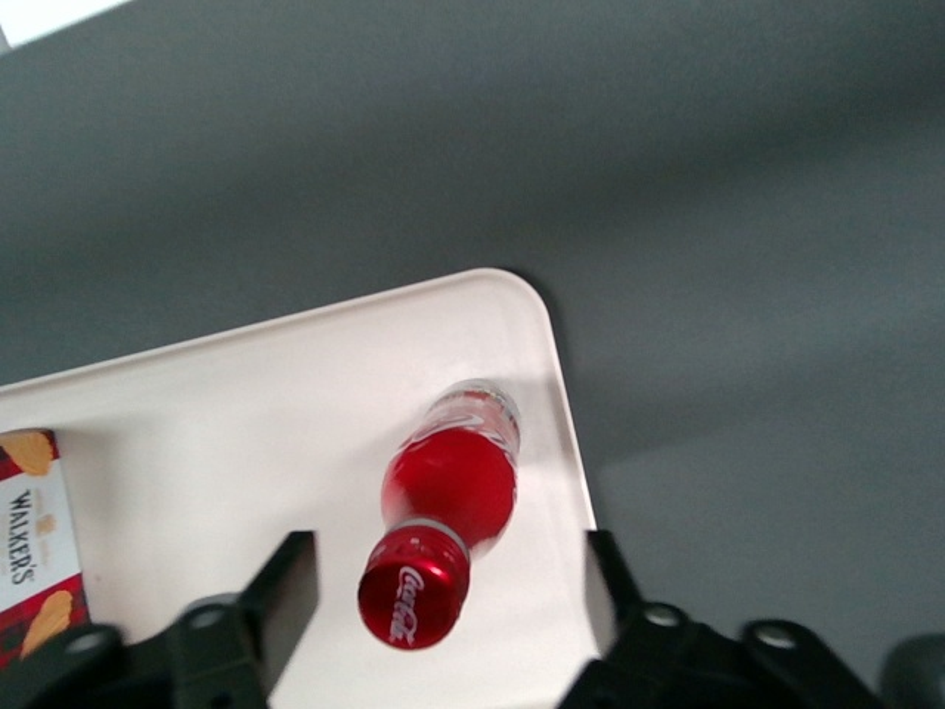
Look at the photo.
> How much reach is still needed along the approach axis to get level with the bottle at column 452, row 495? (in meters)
Still 0.034 meters.
